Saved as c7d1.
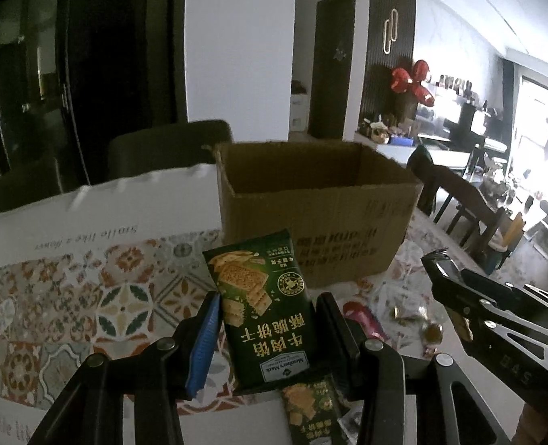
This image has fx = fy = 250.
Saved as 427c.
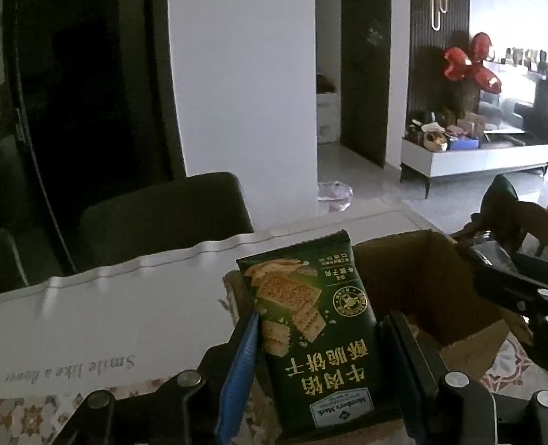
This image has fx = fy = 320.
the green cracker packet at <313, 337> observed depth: 0.107 m
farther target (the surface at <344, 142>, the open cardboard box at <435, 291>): the surface at <344, 142>
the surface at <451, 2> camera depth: 1.856 m
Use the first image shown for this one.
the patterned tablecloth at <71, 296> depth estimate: 0.269 m
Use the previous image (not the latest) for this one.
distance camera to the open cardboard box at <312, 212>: 0.236 m
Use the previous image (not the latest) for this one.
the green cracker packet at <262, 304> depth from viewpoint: 0.111 m
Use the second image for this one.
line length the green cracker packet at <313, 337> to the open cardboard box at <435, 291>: 0.288 m
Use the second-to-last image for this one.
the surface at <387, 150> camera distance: 2.209 m
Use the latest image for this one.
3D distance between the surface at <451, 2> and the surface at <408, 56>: 0.690 m
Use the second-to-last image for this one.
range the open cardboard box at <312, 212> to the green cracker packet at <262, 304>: 0.141 m
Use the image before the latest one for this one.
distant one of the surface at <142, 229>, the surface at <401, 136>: the surface at <401, 136>
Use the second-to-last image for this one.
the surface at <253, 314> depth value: 0.108 m
